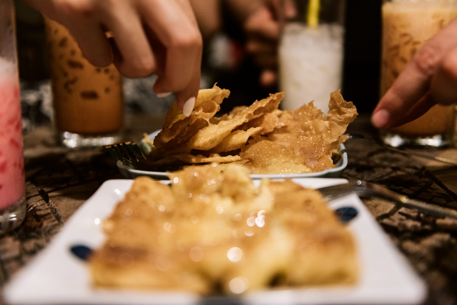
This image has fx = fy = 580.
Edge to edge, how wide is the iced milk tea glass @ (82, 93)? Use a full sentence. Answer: Side to side, the width of the iced milk tea glass @ (82, 93) is about 75 millimeters.
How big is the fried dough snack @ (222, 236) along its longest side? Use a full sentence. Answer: Lengthwise, the fried dough snack @ (222, 236) comes in at around 132 millimeters.
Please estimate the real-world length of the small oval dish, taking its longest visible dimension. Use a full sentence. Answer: The real-world length of the small oval dish comes to approximately 164 millimeters.
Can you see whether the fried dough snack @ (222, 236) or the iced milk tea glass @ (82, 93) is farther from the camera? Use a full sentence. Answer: Comparing how far the fried dough snack @ (222, 236) and the iced milk tea glass @ (82, 93) are from the camera, the farther is the iced milk tea glass.
